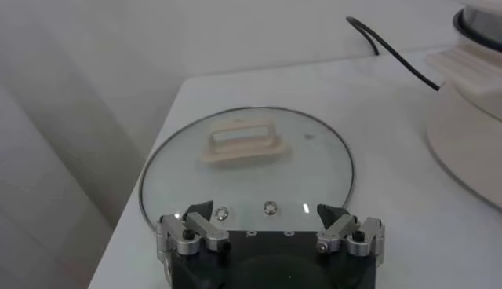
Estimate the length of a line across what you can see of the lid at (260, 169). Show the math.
True size ≈ 28.0 cm
Endpoints: (145, 169), (353, 169)
Apparent size = 353 - 145 = 208 px
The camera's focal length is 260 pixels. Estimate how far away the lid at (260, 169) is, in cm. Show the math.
Distance from the camera = focal length × true size / apparent size = 260 × 28.0 / 208 = 35.0 cm
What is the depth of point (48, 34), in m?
0.534
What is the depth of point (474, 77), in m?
0.217
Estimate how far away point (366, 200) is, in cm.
29.0
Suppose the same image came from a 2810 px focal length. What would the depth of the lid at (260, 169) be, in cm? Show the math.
Distance from the camera = focal length × true size / apparent size = 2810 × 28.0 / 208 = 378.3 cm
